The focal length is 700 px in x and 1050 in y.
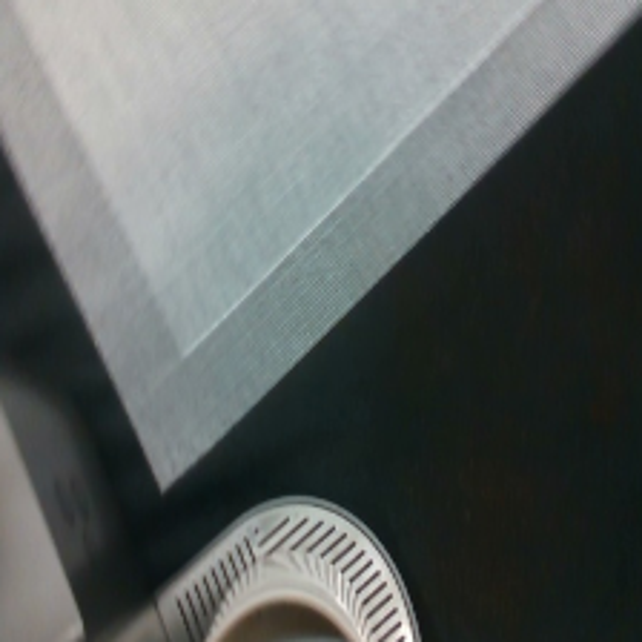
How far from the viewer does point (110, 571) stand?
361mm

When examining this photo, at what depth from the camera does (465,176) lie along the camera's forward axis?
1.513 feet

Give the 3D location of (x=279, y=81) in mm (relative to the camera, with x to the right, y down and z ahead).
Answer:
(-34, -105, 463)

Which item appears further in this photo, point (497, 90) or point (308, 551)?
point (497, 90)

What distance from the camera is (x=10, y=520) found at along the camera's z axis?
304mm

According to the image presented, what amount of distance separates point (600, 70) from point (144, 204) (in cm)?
30.4

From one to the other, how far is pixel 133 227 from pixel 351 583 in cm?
20.3

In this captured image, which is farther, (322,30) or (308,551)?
(322,30)

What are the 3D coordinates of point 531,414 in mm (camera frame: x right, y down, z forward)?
(127, 39, 450)

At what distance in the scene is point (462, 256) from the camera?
45.7 centimetres

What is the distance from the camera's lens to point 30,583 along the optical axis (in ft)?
0.988

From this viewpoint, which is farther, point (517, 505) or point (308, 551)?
point (517, 505)

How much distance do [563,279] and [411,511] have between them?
0.140 meters

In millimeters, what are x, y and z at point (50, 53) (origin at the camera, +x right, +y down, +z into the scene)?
(-182, -116, 461)

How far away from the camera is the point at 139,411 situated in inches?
17.41

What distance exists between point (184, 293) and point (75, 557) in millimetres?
154

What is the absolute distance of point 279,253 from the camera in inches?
17.88

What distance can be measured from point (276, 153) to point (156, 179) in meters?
0.078

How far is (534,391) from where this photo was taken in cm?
45.1

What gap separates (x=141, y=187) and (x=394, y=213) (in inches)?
6.43

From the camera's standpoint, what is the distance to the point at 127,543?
1.351ft
